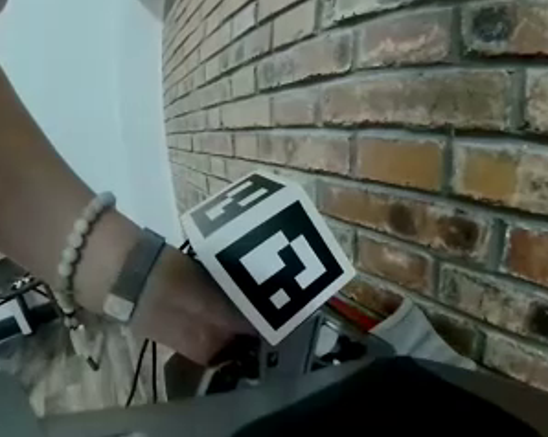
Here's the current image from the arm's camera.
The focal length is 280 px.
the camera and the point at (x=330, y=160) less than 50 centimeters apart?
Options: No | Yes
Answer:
Yes
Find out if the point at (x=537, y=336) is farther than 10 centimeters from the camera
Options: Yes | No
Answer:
Yes
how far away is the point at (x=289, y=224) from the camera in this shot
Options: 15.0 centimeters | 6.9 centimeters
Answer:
15.0 centimeters
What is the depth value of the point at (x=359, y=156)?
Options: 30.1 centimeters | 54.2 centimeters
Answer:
30.1 centimeters
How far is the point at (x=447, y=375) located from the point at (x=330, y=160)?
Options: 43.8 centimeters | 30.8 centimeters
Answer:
30.8 centimeters
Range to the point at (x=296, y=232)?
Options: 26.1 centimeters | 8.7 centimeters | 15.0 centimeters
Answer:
15.0 centimeters
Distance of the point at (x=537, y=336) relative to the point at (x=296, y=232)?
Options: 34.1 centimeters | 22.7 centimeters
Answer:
22.7 centimeters
